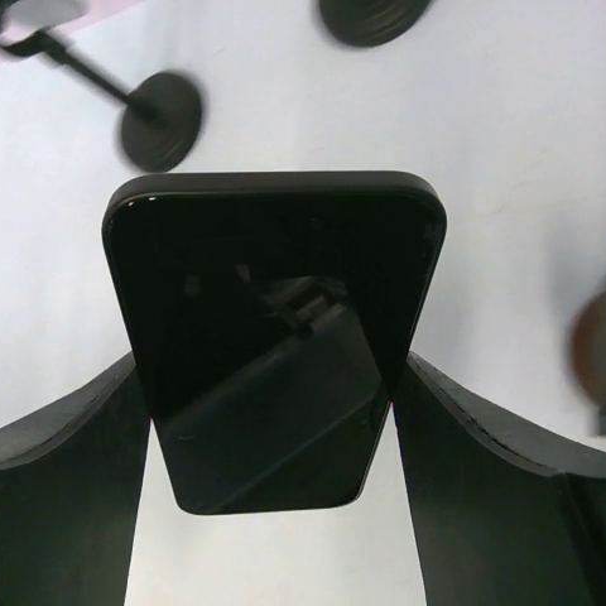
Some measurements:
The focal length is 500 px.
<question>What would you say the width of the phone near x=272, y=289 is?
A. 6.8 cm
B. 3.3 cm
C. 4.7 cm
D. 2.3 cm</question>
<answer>A. 6.8 cm</answer>
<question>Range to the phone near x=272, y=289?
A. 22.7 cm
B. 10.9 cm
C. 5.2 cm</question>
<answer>B. 10.9 cm</answer>
